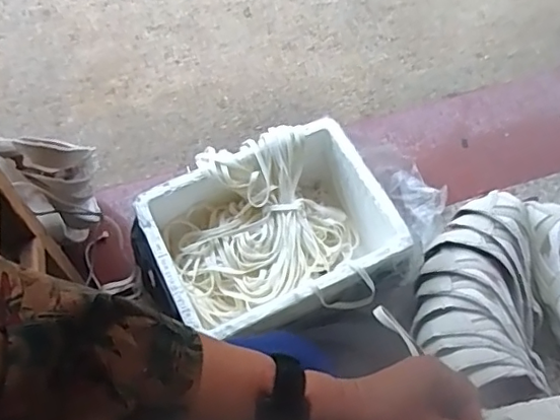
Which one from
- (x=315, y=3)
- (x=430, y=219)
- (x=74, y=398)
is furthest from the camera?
(x=315, y=3)

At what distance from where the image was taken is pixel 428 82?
1190mm

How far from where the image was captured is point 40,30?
1.30 meters

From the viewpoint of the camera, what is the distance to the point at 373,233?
85.1cm

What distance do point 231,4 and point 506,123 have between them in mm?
682

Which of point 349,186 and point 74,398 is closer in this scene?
point 74,398

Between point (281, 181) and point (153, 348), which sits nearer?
point (153, 348)

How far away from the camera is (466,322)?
0.80 meters

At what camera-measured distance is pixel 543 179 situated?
1.07 metres

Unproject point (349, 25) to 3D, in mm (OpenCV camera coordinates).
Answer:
(157, -416, 1300)

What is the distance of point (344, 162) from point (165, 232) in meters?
0.30

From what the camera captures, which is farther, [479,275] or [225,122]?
[225,122]

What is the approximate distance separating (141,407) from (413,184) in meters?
0.76

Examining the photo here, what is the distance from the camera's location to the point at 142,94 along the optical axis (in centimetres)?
117.7

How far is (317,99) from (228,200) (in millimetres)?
350

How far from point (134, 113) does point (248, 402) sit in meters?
0.88

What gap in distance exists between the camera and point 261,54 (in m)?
1.25

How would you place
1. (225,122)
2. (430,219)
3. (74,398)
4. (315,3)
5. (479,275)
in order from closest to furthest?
(74,398) → (479,275) → (430,219) → (225,122) → (315,3)

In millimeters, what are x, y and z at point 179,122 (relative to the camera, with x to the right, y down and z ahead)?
(-200, -174, 1139)

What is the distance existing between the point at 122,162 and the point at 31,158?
10.93 inches

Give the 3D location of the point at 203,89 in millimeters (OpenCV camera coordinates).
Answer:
(-158, -248, 1189)

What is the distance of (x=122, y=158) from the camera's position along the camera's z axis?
1080 millimetres

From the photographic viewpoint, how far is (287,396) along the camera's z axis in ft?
1.23
